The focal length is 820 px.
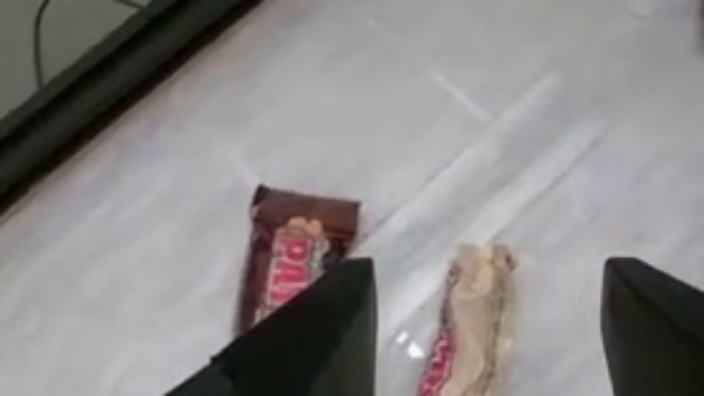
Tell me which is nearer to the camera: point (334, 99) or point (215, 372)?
point (215, 372)

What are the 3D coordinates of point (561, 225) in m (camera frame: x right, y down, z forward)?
(0.079, 0.010, 0.304)

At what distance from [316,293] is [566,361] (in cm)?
21.8

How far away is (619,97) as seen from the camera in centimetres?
31.5

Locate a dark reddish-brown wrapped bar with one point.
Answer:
(286, 250)

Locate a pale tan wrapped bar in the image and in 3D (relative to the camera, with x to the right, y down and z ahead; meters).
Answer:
(465, 351), at (0.039, 0.052, 0.278)

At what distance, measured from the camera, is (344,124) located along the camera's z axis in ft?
1.05

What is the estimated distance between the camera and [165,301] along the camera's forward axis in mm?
307

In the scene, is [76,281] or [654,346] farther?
[76,281]

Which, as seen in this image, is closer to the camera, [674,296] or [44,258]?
[674,296]

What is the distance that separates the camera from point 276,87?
325 millimetres

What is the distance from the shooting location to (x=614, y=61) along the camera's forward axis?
0.32m

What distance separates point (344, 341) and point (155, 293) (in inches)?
9.42

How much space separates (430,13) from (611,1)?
0.246 feet

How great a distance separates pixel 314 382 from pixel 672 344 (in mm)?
38

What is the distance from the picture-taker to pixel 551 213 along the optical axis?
305mm

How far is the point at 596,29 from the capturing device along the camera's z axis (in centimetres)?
32.2

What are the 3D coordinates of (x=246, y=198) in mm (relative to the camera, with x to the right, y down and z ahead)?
(-39, 0, 315)

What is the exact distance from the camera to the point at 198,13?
0.32m
